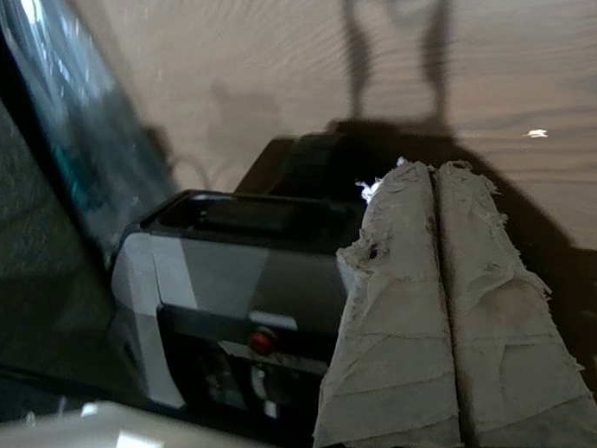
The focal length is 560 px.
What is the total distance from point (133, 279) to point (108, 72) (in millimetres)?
368

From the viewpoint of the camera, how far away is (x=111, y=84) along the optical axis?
2.815 ft

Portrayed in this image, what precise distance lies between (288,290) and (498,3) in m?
0.352

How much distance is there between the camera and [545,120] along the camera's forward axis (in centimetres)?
57.2

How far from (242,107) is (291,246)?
0.311m

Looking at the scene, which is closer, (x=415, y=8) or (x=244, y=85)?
(x=415, y=8)

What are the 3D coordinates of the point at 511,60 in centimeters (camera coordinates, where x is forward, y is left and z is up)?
(55.7, -22.3, 17.2)

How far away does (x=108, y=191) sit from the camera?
906 mm

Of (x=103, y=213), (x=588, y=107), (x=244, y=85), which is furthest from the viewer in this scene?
(x=103, y=213)

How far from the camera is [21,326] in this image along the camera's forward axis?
2.854 ft

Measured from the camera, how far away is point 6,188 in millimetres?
842

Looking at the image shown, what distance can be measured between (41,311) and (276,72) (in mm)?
510

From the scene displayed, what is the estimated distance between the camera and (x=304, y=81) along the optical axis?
0.693m

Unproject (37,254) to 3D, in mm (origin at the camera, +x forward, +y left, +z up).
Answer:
(884, 378, -45)

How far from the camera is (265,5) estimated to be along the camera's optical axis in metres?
0.668

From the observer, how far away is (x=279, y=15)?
0.665 metres

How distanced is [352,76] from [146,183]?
41.1 centimetres

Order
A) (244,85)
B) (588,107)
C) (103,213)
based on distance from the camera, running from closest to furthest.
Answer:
(588,107)
(244,85)
(103,213)

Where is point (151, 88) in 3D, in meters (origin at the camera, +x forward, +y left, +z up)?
(0.824, 0.203, 0.191)

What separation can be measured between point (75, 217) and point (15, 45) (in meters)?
0.262

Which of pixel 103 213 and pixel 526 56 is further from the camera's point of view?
pixel 103 213

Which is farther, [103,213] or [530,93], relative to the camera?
[103,213]

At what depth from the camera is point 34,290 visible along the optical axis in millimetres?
884
